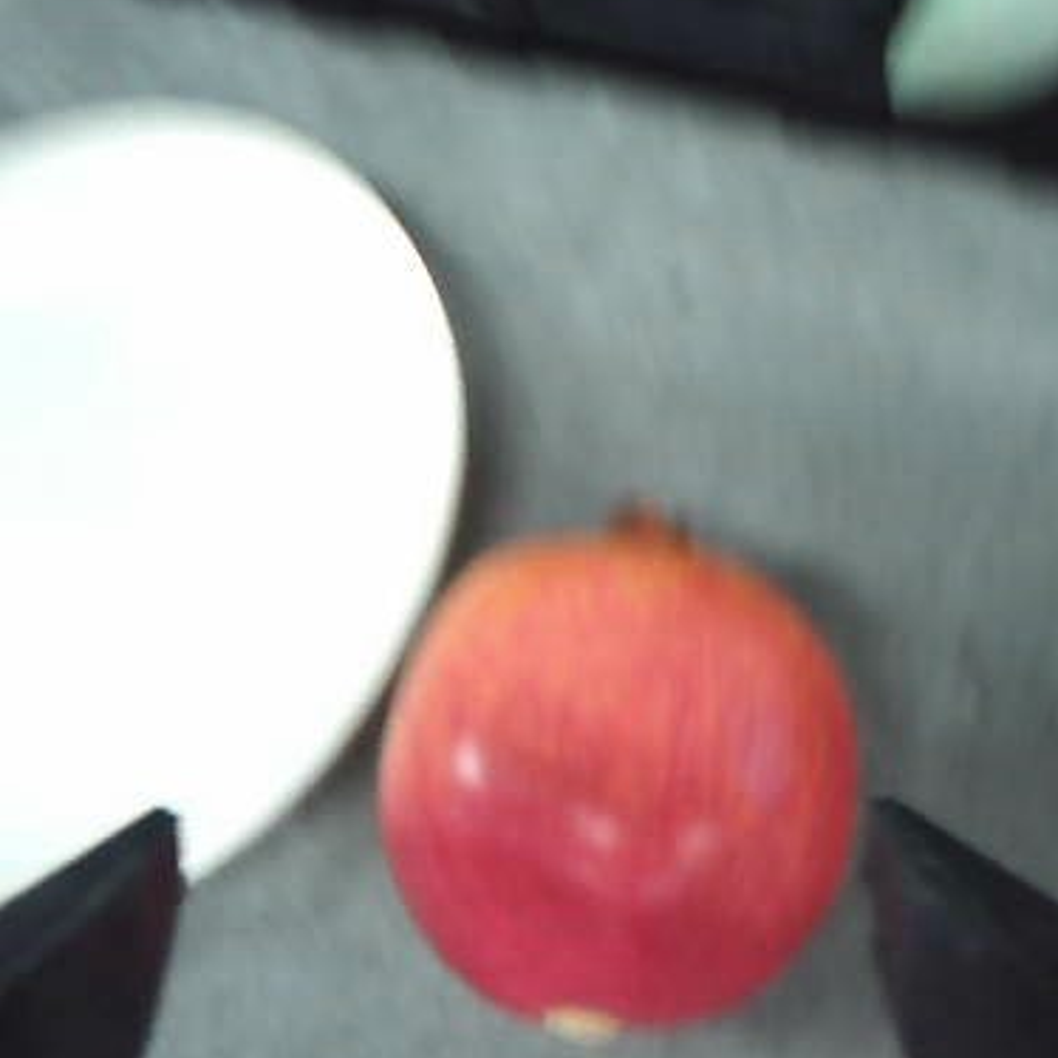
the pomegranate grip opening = 2.9 inches
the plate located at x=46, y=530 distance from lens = 12.2 inches
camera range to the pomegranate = 7.1 inches
